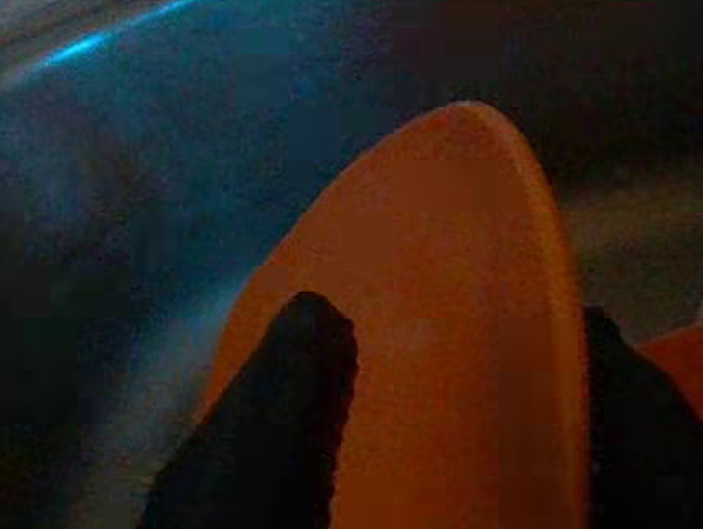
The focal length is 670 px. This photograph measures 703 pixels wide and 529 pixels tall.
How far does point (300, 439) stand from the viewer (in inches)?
2.72

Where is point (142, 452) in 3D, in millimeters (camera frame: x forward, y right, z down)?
(306, -97, 87)

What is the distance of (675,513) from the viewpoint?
0.060 metres

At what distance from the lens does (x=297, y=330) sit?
0.286ft

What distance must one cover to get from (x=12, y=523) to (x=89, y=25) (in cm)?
20.4

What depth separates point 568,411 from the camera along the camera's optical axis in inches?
2.82

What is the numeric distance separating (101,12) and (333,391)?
249mm

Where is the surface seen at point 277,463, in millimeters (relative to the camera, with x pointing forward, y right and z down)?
(65, -7, 20)

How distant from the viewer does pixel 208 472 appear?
0.065 metres

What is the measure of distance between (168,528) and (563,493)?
41 mm

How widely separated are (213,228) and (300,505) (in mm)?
271

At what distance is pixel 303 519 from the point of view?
6.6 cm

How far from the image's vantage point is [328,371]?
82 mm

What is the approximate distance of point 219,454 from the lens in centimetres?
6.7

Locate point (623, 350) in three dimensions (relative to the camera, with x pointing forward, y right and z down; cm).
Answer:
(7.5, 3.2, 1.0)

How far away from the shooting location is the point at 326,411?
7.8 centimetres

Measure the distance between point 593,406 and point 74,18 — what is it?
277 mm
